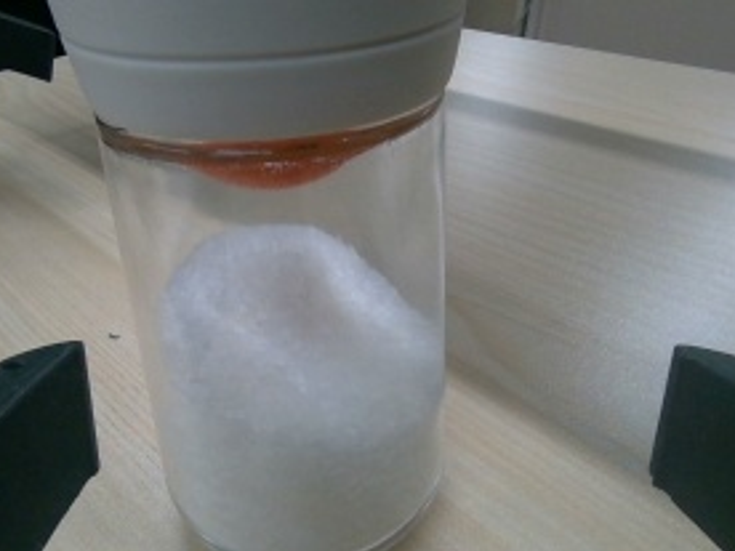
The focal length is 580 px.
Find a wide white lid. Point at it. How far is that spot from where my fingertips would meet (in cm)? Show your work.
Where the fingertips would meet: at (364, 363), depth ≈ 11.2 cm
Wide white lid: at (201, 70), depth ≈ 5.9 cm
Forward = object depth − fingertip depth = 5.9 − 11.2 = -5.3 cm
Right of the fingertips ≈ -2.1 cm
Down from the fingertips ≈ -3.4 cm
Straight-line distance = √(forward² + right² + down²) = √((-5.3)² + (-2.1)² + (-3.4)²) = 6.6 cm
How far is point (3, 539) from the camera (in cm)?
6.6
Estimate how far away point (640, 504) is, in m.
0.14
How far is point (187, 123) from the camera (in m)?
0.07
